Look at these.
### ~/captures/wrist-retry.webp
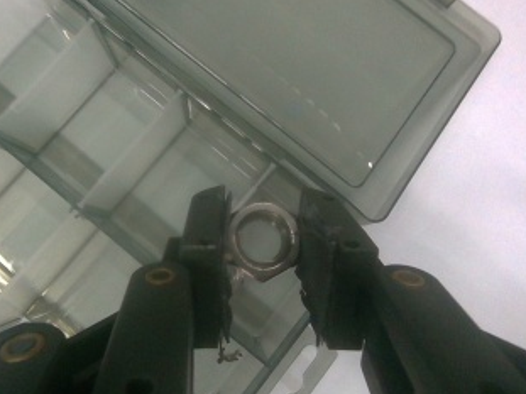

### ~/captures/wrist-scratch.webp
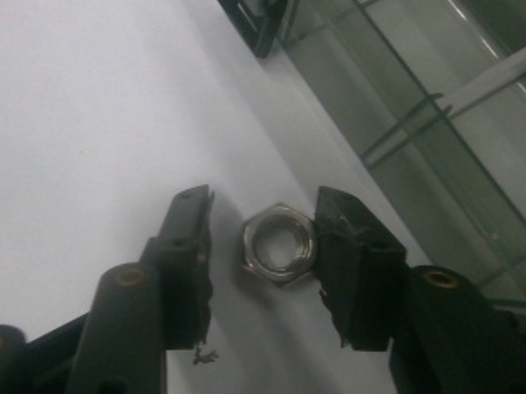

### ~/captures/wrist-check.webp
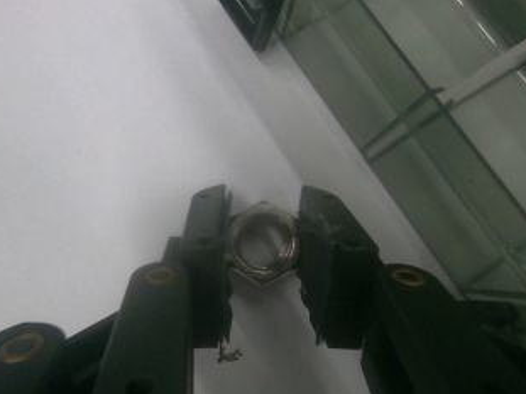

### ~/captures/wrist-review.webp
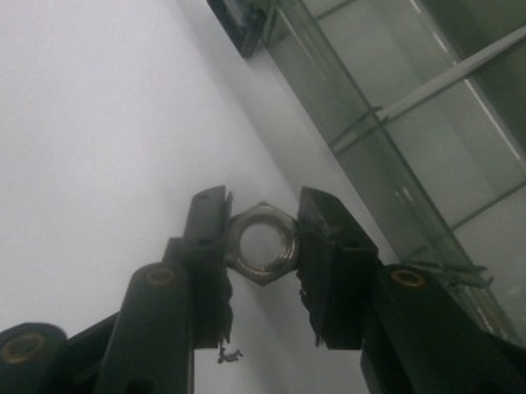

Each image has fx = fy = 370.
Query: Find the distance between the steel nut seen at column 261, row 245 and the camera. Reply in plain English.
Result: 3.9 in or so.
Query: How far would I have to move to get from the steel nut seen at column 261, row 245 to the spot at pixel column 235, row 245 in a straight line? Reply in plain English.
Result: About 0.3 in.
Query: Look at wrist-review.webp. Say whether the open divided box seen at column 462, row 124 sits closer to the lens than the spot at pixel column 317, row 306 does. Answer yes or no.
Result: no
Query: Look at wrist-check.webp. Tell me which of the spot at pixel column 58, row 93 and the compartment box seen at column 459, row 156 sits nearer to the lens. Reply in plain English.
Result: The compartment box seen at column 459, row 156 is the nearer one.
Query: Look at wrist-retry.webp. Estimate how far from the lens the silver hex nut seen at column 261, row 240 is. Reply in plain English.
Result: Around 4.0 in.
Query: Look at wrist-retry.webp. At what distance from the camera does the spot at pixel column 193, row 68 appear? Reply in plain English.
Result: 7.4 in from the camera.
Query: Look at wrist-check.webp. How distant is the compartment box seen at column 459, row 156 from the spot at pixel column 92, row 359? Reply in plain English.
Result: Around 3.2 in.
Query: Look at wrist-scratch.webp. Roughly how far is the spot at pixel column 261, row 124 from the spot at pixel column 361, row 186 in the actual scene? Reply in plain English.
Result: ~1.4 in
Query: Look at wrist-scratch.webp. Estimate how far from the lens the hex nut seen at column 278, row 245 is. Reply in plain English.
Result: That's 4.3 in.
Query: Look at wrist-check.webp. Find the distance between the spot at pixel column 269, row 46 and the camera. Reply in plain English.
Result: It's 4.8 in away.
